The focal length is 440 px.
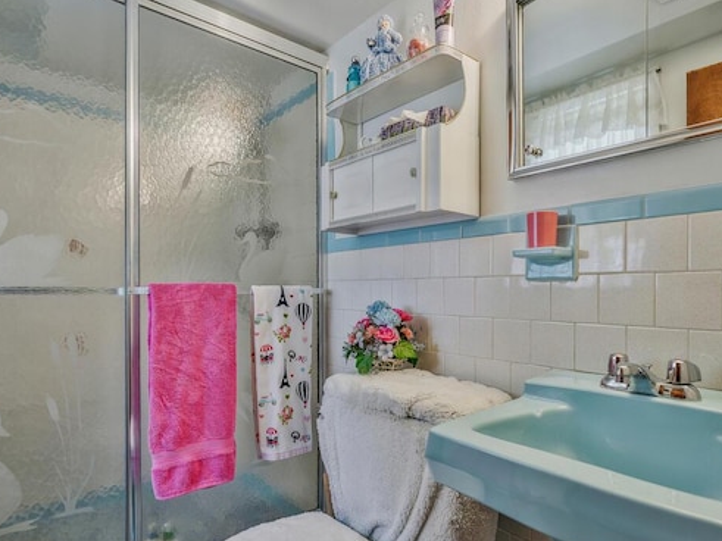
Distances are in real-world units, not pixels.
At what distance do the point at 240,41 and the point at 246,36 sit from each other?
0.10 feet

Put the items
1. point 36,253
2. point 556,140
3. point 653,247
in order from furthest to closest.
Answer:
point 36,253 → point 556,140 → point 653,247

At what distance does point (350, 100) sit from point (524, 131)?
618 mm

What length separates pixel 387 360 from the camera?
4.19 feet

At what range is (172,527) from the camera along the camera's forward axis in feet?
4.69

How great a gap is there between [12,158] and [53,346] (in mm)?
531

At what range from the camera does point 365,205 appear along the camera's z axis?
139cm

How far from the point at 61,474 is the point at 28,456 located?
0.10 m

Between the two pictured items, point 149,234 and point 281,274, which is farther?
point 281,274

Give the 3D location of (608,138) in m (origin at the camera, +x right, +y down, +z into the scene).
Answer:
(0.56, -0.30, 0.97)

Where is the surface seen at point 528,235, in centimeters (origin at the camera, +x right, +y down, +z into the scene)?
(40, -8, 102)

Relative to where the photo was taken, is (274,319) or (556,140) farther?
(274,319)

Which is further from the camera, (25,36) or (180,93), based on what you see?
(180,93)

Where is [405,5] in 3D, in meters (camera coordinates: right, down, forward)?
(0.15, -0.90, 1.49)

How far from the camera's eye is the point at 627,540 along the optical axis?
47 centimetres

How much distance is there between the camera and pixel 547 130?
1.09m

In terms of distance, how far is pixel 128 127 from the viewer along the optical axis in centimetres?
140

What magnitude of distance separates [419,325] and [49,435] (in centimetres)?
112

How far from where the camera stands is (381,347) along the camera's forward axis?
1.29m

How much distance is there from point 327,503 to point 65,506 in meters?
0.85

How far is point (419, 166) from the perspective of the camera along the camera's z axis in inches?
47.0

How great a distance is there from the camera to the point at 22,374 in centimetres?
124

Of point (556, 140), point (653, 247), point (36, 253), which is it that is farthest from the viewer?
point (36, 253)
